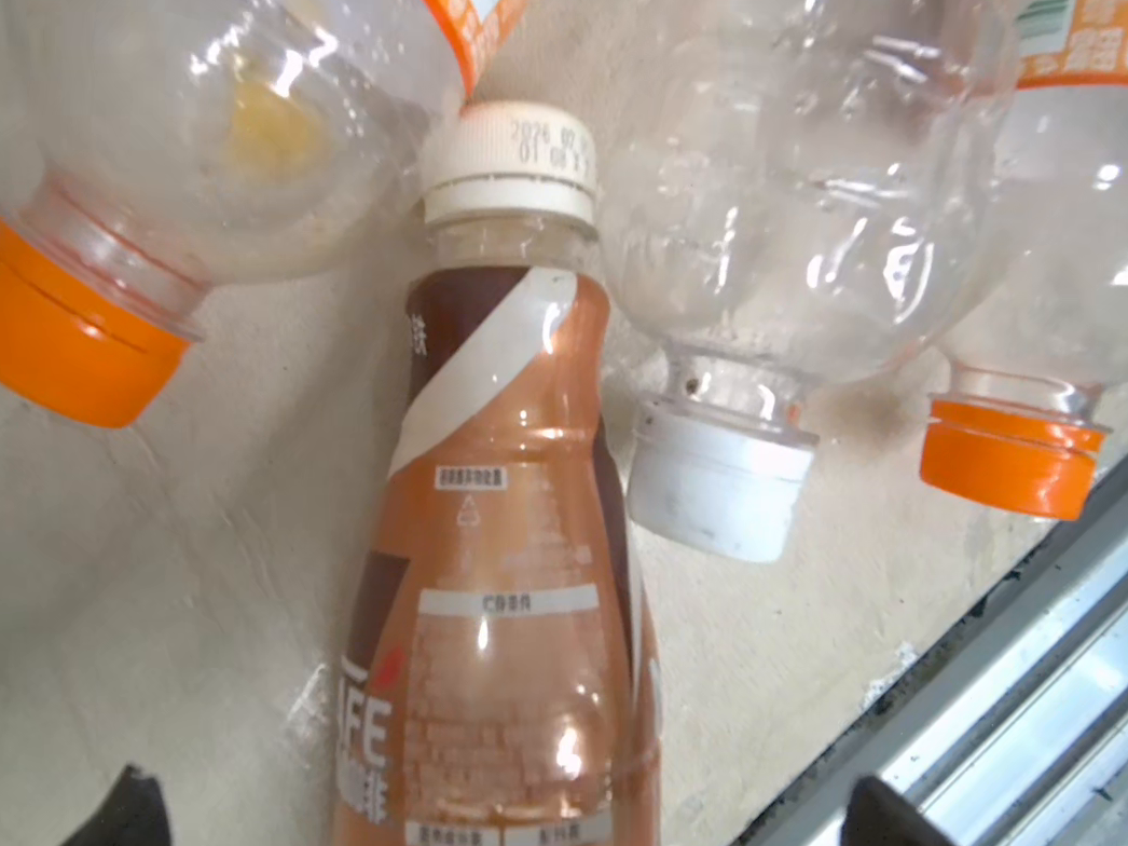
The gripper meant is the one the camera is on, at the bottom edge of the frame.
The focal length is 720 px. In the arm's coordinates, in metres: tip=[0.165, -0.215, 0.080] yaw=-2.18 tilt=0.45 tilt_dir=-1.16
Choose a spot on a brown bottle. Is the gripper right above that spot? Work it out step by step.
Brown bottle: pixel (495, 666)
Going straight down, the gripper lands at: (494, 760)
Gap right in the picture ~ 0.001 m
Gap up in the picture ~ 0.012 m
Picture right, in the arm's axes = (cos(yaw), sin(yaw)) = (cos(-2.18), sin(-2.18)) = (-0.572, -0.820)
Picture up, in the arm's axes = (-sin(yaw), cos(yaw)) = (0.820, -0.572)
Move = gap right * picture right + gap up * picture up = 0.001 * (-0.572, -0.820) + 0.012 * (0.820, -0.572) = (0.009, -0.008) m
Goal = tip + move = (0.165, -0.215) + (0.009, -0.008) = (0.174, -0.223) m
Length of the move = sqrt(0.009**2 + (-0.008)**2) = 0.012 m
Lined up (within 0.02 m)? 0.012 < 0.02, so yes
